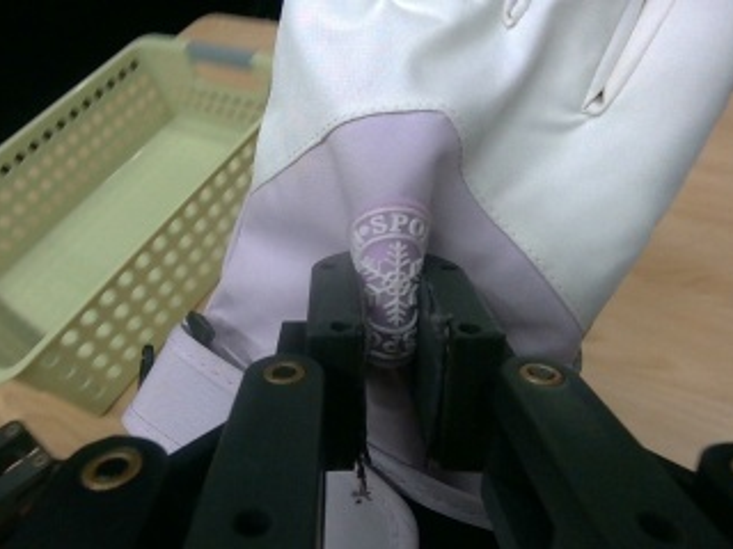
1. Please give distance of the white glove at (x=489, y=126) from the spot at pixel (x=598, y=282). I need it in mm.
~44 millimeters
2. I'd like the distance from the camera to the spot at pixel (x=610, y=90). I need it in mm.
~103 millimeters
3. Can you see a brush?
no
